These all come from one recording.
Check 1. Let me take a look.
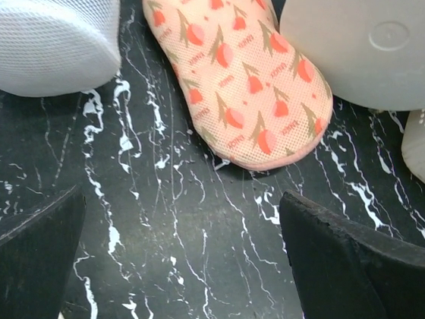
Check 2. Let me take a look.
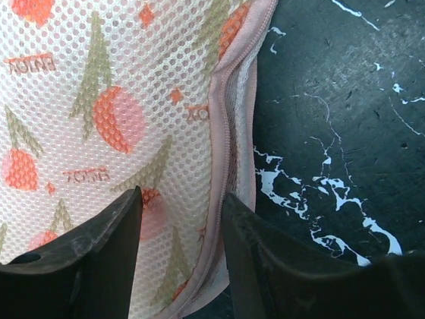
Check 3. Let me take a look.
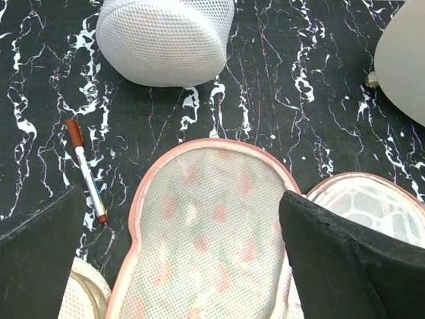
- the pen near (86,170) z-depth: 382 millimetres
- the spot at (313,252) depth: 111 millimetres
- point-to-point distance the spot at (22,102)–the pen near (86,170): 138 millimetres
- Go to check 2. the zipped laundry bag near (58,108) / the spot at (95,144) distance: 21 millimetres
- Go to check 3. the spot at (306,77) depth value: 496 millimetres
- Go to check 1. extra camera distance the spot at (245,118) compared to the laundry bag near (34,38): 131 millimetres
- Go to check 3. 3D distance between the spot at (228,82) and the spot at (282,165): 144 millimetres
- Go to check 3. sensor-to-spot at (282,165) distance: 418 millimetres
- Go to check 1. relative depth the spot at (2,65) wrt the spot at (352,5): -65 millimetres
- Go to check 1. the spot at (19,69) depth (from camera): 283 millimetres
